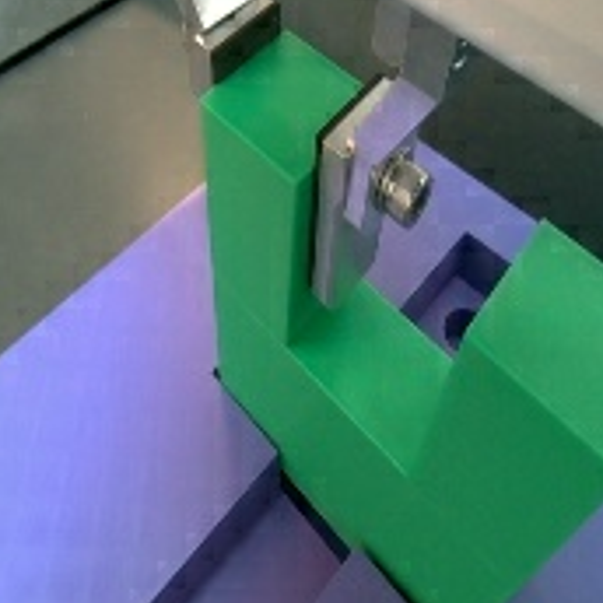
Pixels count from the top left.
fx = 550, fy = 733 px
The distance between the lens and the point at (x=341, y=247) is 13 cm.
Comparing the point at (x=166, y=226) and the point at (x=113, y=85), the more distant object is the point at (x=113, y=85).
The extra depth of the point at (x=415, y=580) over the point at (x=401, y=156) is 4 cm.
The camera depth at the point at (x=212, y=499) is 17 cm.
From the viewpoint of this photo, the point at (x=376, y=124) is 11 cm away.
